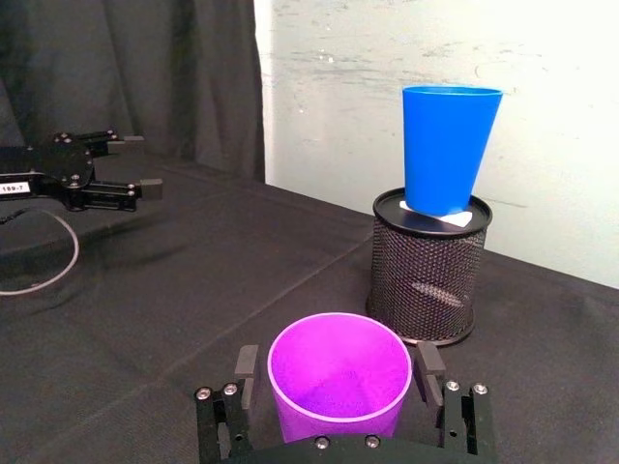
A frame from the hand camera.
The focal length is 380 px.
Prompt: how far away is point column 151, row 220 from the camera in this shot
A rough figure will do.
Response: 50 centimetres

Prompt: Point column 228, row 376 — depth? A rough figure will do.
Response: 26 centimetres

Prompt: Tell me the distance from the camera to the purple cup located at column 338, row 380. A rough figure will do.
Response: 17 centimetres

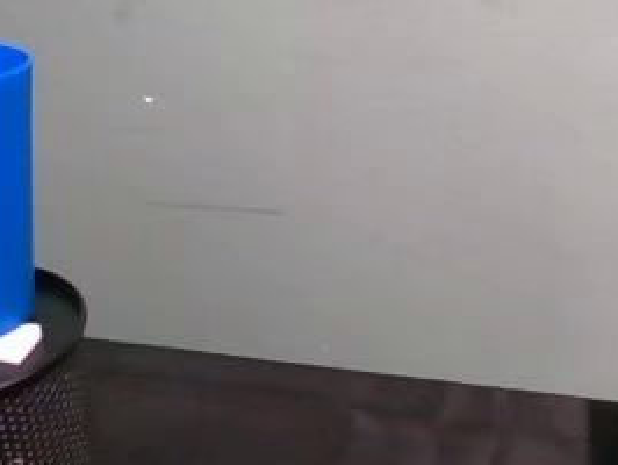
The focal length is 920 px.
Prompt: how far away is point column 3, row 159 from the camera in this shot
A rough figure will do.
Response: 26 centimetres

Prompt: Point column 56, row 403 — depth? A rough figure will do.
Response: 27 centimetres

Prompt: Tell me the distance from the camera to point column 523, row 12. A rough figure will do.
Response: 66 centimetres

